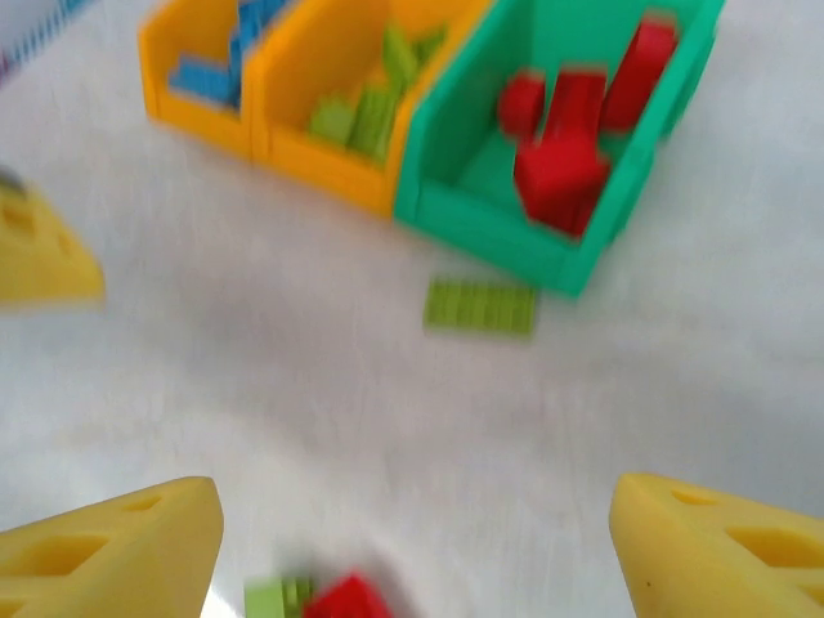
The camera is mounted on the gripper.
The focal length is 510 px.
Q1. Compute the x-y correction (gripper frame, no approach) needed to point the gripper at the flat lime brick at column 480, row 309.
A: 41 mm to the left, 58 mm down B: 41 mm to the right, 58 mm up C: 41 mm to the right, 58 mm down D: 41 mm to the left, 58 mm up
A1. C

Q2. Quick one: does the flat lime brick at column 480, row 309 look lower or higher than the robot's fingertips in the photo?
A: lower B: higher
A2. B

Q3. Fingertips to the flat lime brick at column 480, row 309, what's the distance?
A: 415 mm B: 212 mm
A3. B

